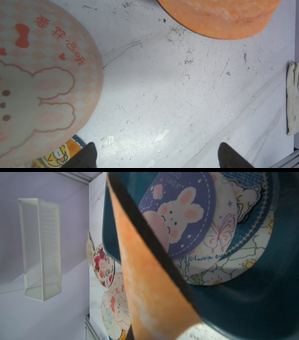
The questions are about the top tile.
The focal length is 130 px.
After a 9 centimeters push forward along its pointing axis, is the end effector still shy of the pink bunny coaster at (31, 85)? (Y/N)
N
Please state the horizontal and vertical adjustment that aligns the gripper's axis with the pink bunny coaster at (31, 85). Give it in centimetres.
left 14.9, up 1.7
